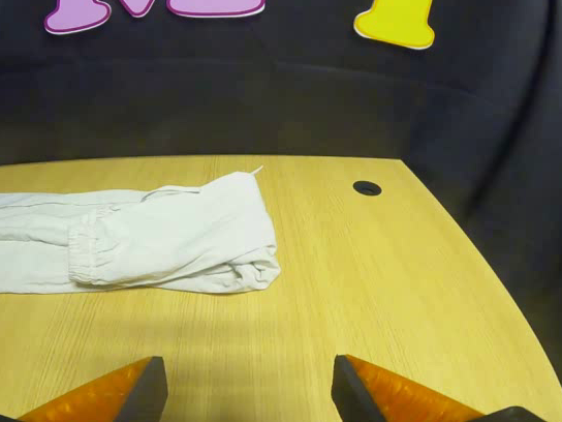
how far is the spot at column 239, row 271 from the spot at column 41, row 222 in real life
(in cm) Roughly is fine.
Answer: about 34 centimeters
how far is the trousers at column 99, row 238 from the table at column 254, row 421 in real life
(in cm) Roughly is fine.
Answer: about 30 centimeters
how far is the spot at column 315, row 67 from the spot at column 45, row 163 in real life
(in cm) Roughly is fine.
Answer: about 62 centimeters
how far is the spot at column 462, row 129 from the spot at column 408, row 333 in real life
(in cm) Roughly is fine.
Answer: about 56 centimeters
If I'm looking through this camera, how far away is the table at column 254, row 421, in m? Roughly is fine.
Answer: about 0.25 meters
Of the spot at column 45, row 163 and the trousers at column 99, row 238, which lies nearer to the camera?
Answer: the trousers at column 99, row 238
